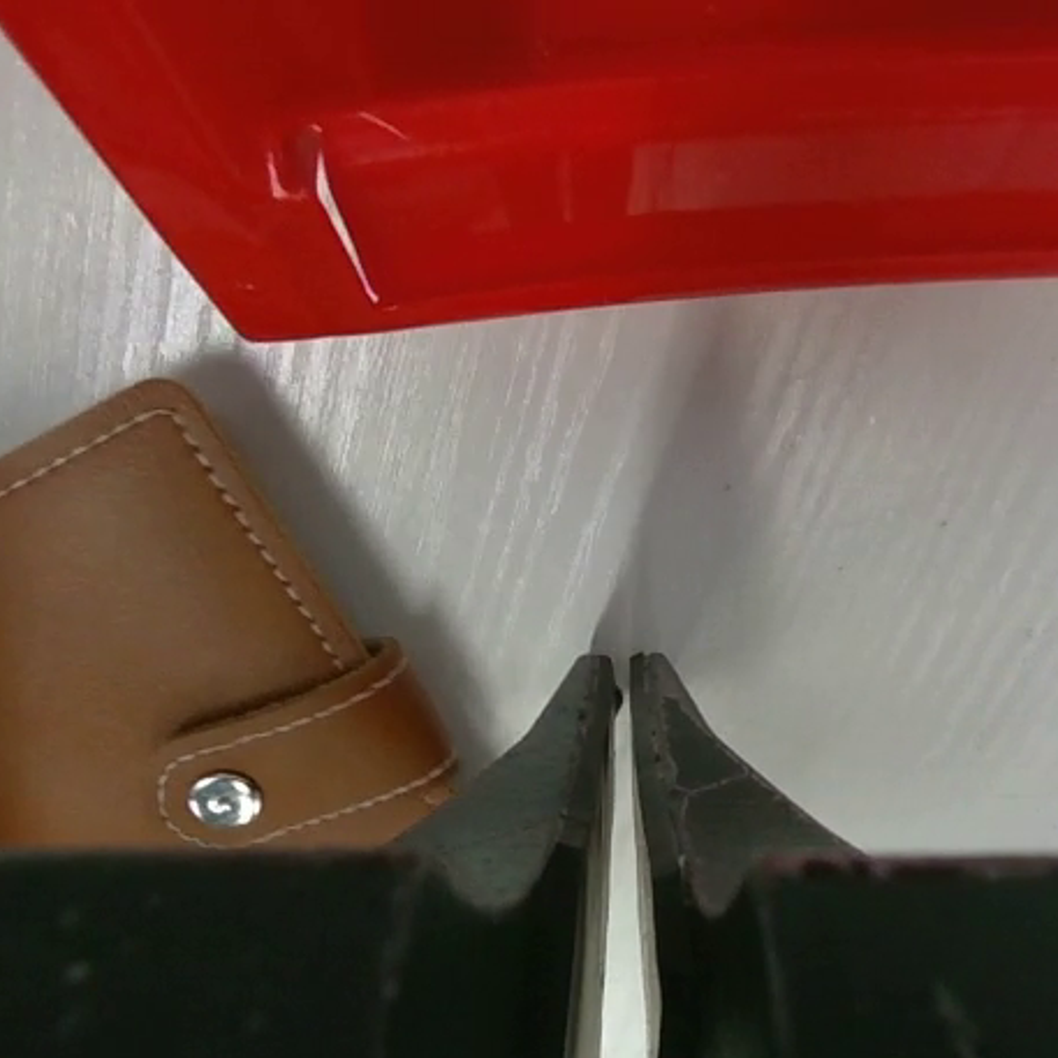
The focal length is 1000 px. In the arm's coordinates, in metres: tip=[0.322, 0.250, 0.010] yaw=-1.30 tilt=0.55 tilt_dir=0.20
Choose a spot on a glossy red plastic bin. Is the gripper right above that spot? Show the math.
Glossy red plastic bin: at (811, 255)
Where the gripper would land: (618, 665)
Gap right in the picture ≈ 0.018 m
Gap up in the picture ≈ 0.061 m
Picture right, in the arm's axes = (cos(yaw), sin(yaw)) = (cos(-1.30), sin(-1.30)) = (0.267, -0.964)
Picture up, in the arm's axes = (-sin(yaw), cos(yaw)) = (0.964, 0.267)
Move = gap right × picture right + gap up × picture up = 0.018 × (0.267, -0.964) + 0.061 × (0.964, 0.267) = (0.064, -0.001) m
New position = tip + move = (0.322, 0.250) + (0.064, -0.001) = (0.386, 0.249) m
Length of the move = √(0.064² + (-0.001)²) = 0.064 m
Lined up (within 0.02 m)? 0.064 ≥ 0.02, so no
